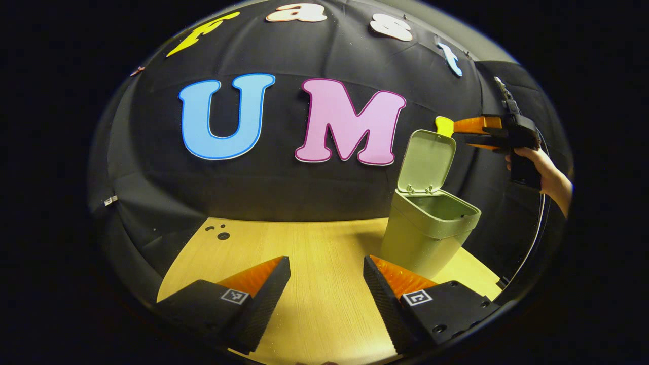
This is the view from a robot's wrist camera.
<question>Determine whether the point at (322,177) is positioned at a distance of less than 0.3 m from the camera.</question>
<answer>No.</answer>
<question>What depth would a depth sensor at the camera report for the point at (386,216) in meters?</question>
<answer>About 0.706 m.</answer>
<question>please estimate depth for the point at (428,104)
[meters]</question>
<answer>About 0.472 m.</answer>
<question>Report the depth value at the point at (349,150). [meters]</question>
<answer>About 0.523 m.</answer>
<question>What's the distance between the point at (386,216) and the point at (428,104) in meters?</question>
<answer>About 0.592 m.</answer>
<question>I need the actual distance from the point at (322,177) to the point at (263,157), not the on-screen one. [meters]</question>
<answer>About 0.215 m.</answer>
